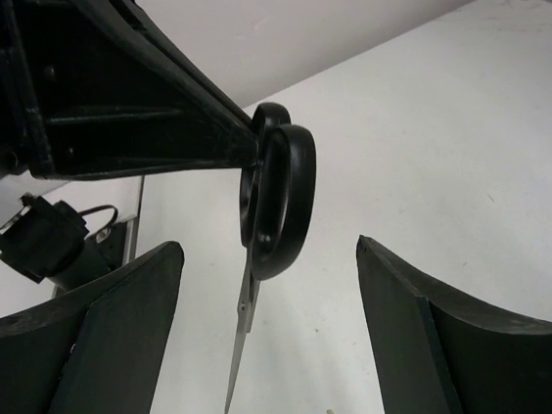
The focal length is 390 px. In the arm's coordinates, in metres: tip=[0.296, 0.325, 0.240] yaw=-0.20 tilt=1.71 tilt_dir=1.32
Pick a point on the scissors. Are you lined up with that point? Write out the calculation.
Scissors: at (277, 189)
Spot straight below the gripper: (269, 247)
Error right in the picture ≈ 0.014 m
Error up in the picture ≈ -0.003 m
Picture right, in the arm's axes = (cos(yaw), sin(yaw)) = (cos(-0.20), sin(-0.20)) = (0.980, -0.199)
Picture up, in the arm's axes = (-sin(yaw), cos(yaw)) = (0.199, 0.980)
Move = error right × picture right + error up × picture up = 0.014 × (0.980, -0.199) + (-0.003) × (0.199, 0.980) = (0.013, -0.006) m
Target = tip + move = (0.296, 0.325) + (0.013, -0.006) = (0.309, 0.319) m
Distance to move = √(0.013² + (-0.006)²) = 0.014 m
Lined up (within 0.02 m)? 0.014 < 0.02, so yes
